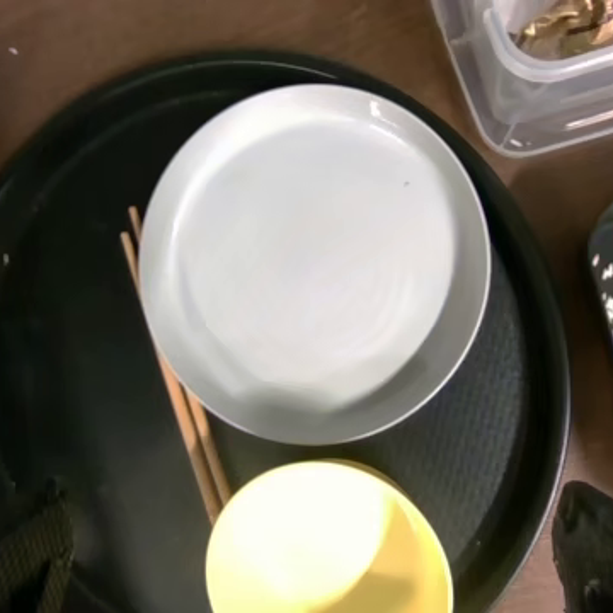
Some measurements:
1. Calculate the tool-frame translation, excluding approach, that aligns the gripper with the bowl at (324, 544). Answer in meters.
0.007 to the right, then 0.174 down
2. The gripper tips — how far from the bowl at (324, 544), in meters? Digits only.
0.230
